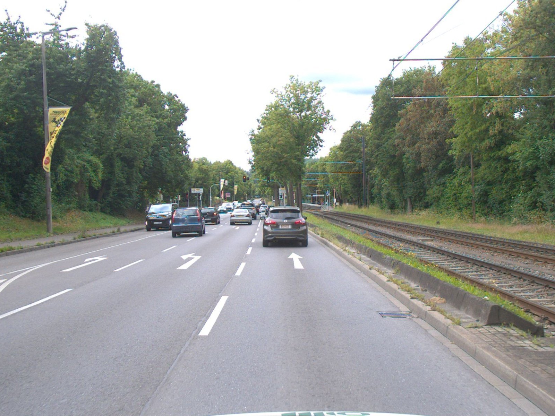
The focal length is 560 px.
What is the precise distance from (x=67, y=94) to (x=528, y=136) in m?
26.1

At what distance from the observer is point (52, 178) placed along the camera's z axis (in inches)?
1429

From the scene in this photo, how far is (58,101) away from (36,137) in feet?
9.04

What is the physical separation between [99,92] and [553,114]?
24.9m

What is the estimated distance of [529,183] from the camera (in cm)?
3146

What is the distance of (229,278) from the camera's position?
1209cm

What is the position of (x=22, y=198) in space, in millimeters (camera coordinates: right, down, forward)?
(-14900, -528, 33259)

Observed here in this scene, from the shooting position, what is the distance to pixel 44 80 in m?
32.1

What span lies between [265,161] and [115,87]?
33.1m

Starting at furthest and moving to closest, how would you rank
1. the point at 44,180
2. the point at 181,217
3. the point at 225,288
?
1. the point at 44,180
2. the point at 181,217
3. the point at 225,288

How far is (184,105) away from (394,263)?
53422mm

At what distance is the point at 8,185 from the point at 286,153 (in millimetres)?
36594

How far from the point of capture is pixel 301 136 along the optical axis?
64.4m

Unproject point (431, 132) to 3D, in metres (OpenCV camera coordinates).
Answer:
(12.25, -5.74, 44.14)

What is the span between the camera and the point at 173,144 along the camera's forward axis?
60.4 meters

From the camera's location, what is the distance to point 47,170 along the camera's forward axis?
105ft

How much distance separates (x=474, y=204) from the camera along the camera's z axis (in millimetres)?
37847

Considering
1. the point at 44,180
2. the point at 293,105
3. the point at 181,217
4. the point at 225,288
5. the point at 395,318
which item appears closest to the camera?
the point at 395,318

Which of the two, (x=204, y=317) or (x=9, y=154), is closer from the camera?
(x=204, y=317)

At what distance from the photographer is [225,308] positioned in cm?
864

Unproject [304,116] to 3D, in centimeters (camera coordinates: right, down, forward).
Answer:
(306, -997, 6408)

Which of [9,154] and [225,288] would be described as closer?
[225,288]

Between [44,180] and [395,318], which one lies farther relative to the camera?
[44,180]
